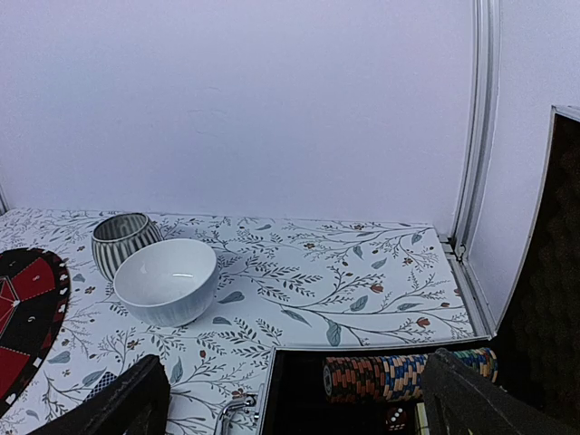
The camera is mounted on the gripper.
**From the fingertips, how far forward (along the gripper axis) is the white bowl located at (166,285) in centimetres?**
The white bowl located at (166,285): 20.7 centimetres.

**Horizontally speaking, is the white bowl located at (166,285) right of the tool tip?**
no

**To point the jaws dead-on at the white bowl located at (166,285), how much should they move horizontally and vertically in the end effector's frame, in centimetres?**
It's 14.6 centimetres left and 12.7 centimetres down in the gripper's frame.

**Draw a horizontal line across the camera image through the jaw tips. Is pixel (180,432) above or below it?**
In the camera image, pixel (180,432) is below the jaw tips.

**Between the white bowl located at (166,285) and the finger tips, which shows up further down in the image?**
In the image, the finger tips appear further down.

